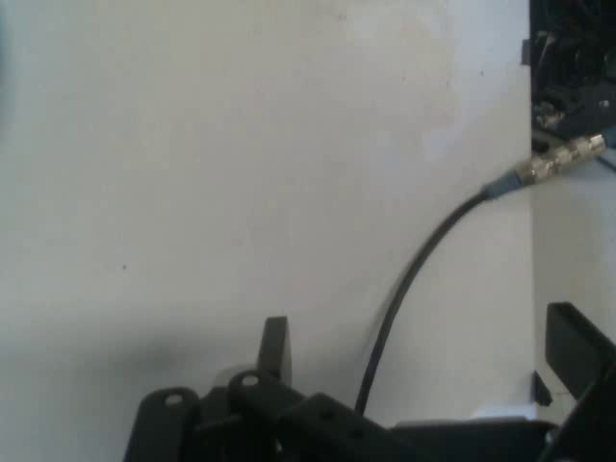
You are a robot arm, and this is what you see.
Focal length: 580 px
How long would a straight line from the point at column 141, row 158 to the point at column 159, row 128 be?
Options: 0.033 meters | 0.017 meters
0.017 meters
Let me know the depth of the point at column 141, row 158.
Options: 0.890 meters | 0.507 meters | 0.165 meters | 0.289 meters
0.289 meters
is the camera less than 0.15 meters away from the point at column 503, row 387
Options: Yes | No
No
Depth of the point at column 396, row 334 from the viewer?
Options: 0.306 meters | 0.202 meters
0.306 meters
